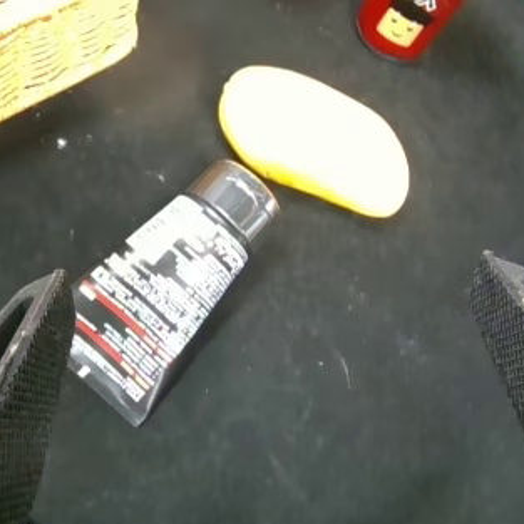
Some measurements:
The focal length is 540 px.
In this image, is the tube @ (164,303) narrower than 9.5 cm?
yes
